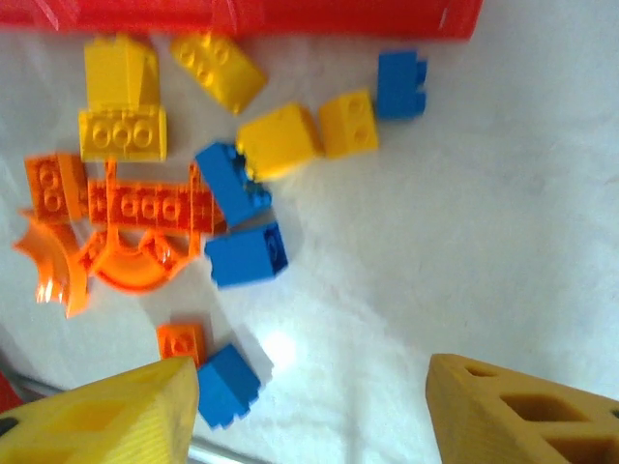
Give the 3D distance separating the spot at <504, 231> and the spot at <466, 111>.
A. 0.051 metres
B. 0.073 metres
B
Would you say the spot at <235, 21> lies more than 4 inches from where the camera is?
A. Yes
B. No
A
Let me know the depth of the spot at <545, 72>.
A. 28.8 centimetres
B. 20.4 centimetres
B
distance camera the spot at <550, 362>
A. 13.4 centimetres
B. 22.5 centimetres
B
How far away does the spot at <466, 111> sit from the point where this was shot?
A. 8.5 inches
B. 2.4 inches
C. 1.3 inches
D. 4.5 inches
A
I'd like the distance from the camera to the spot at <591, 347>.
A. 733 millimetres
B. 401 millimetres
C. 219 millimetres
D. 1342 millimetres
C
